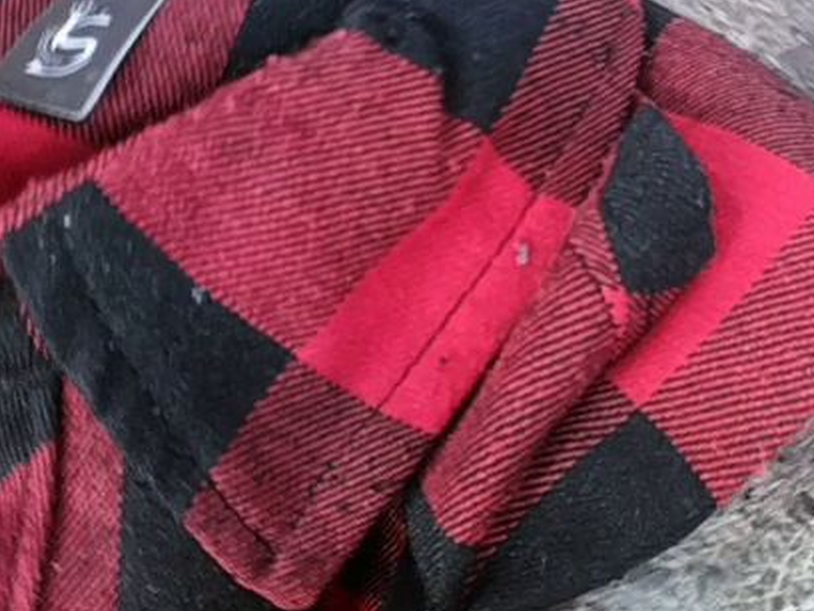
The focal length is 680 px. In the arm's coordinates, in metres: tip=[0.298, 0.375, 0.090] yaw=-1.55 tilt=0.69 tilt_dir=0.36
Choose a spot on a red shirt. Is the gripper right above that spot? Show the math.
Red shirt: at (433, 272)
Where the gripper would land: (461, 555)
Gap right in the picture: about 0.000 m
Gap up in the picture: about 0.042 m
Picture right, in the arm's axes = (cos(yaw), sin(yaw)) = (cos(-1.55), sin(-1.55)) = (0.021, -1.000)
Picture up, in the arm's axes = (-sin(yaw), cos(yaw)) = (1.000, 0.021)
Move = gap right * picture right + gap up * picture up = 0.000 * (0.021, -1.000) + 0.042 * (1.000, 0.021) = (0.042, 0.001) m
Target = tip + move = (0.298, 0.375) + (0.042, 0.001) = (0.340, 0.376) m
Length of the move = sqrt(0.042^2 + 0.001^2) = 0.042 m
Lined up (within 0.02 m)? 0.042 >= 0.02, so no
